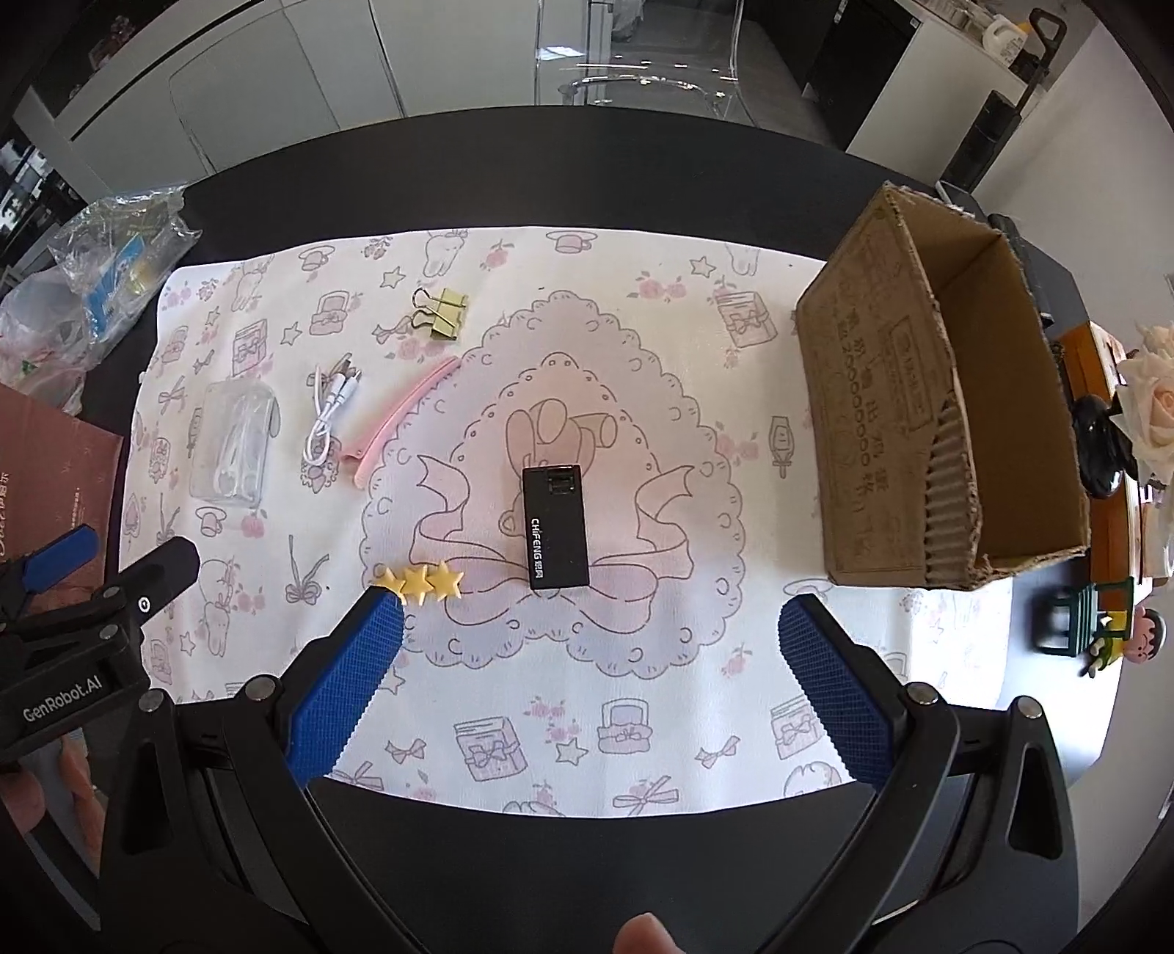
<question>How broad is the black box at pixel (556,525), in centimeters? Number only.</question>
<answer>3.1</answer>
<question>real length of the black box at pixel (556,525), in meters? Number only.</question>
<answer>0.066</answer>
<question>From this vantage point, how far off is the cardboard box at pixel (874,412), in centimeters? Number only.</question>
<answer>20.2</answer>
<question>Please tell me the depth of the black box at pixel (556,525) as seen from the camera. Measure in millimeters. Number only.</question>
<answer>239</answer>
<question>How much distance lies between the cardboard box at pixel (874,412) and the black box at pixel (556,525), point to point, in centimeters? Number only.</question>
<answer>18.0</answer>
